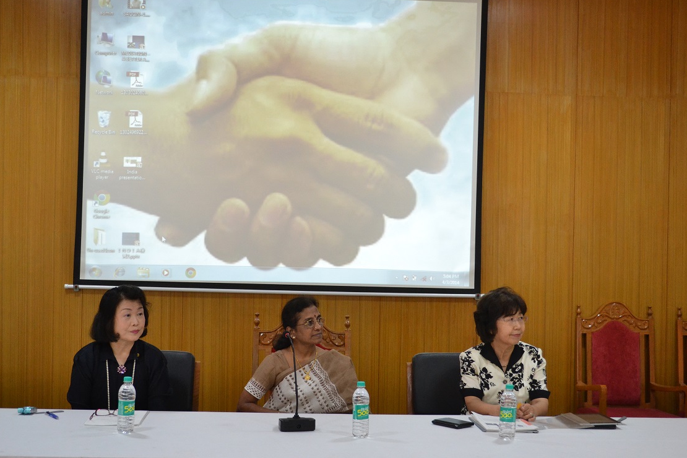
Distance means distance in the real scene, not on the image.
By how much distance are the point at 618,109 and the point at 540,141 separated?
598 millimetres

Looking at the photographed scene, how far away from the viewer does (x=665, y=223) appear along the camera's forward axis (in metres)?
4.32

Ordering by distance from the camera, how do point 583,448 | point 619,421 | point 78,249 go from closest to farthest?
point 583,448 < point 619,421 < point 78,249

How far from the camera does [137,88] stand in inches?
156

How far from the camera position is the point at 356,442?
2126 mm

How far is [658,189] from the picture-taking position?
14.2 feet

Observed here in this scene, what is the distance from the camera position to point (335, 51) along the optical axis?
13.3 feet

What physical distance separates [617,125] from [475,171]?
3.59 feet

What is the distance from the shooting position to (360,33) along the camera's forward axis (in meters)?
4.09

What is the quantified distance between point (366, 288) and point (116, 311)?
1789mm

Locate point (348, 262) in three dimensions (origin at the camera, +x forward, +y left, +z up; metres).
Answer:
(4.07, -0.03, -0.22)

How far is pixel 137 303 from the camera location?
108 inches

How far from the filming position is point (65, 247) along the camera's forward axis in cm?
405

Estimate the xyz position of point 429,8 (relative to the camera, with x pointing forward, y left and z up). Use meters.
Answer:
(4.12, -0.57, 1.47)

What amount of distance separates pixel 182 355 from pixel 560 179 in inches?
110

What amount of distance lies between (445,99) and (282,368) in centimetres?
218

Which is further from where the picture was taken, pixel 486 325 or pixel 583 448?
pixel 486 325

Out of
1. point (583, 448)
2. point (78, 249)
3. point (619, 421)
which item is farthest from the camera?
point (78, 249)

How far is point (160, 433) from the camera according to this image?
218 centimetres

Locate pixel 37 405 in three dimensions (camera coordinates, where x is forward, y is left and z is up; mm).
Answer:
(3997, 1994, -1151)

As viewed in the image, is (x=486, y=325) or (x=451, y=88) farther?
(x=451, y=88)

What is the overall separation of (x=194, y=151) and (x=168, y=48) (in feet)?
2.25
